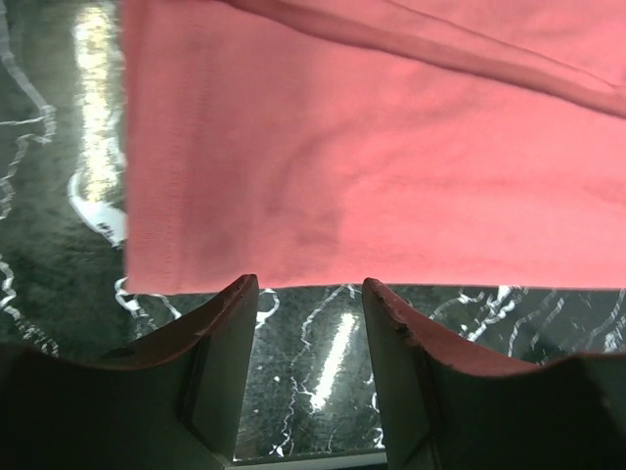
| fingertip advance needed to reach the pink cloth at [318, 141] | 4.9cm |
